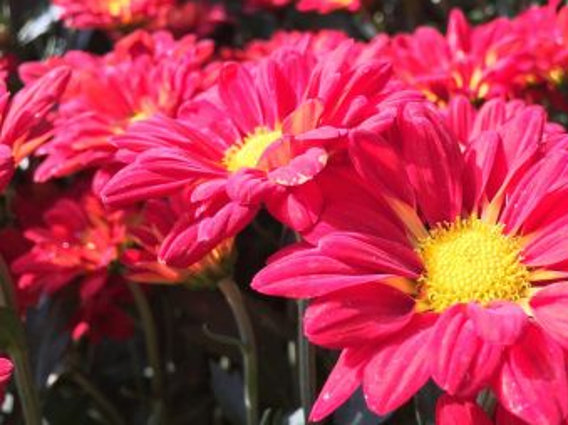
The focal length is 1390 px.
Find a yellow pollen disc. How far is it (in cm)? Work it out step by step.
Location: (469, 265)
Edges: (424, 266), (523, 265)
Apparent size = sqrt((523 - 424)^2 + (266 - 265)^2) = 99 px
Real size ≈ 1.6 cm
Depth = focal length * real size / apparent size = 1390 * 1.6 / 99 = 22.5 cm
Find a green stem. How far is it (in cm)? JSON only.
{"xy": [245, 353], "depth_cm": 26.3}
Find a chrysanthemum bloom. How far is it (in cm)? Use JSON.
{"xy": [478, 268], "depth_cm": 21.9}
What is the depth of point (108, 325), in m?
0.32
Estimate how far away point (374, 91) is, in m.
0.24
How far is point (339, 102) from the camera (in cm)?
23.2
